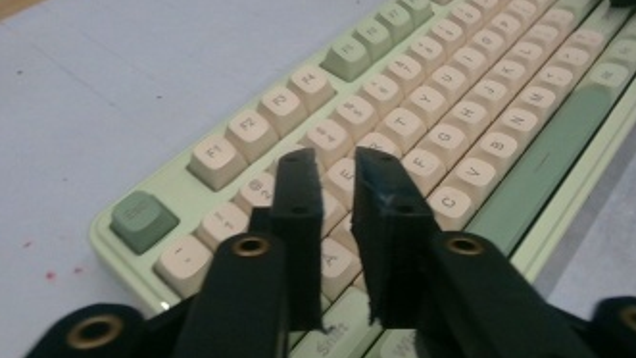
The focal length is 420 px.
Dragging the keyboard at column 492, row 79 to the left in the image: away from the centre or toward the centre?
toward the centre
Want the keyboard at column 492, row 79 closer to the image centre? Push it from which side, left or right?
right
